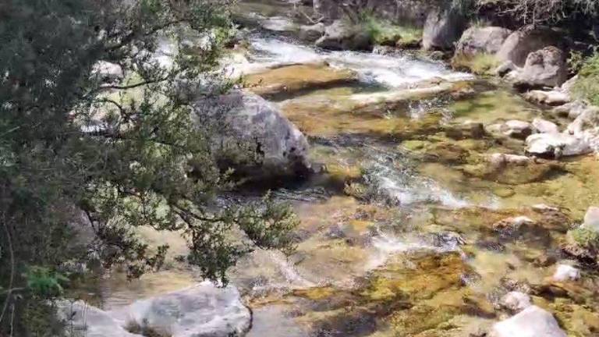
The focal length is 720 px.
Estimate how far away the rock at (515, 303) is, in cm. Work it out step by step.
Edge pixels: (499, 302), (531, 302)
Real span ≈ 31.6 cm
Span in pixels = 531 - 499 = 32 px
Distance = focal length · real span / span in pixels = 720 · 31.6 / 32 = 711.0 cm
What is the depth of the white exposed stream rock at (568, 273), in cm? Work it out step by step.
Edge pixels: (552, 275), (580, 272)
Real span ≈ 29.3 cm
Span in pixels = √((580 - 552)² + (275 - 272)²) = 28 px
Distance = focal length · real span / span in pixels = 720 · 29.3 / 28 = 753.4 cm
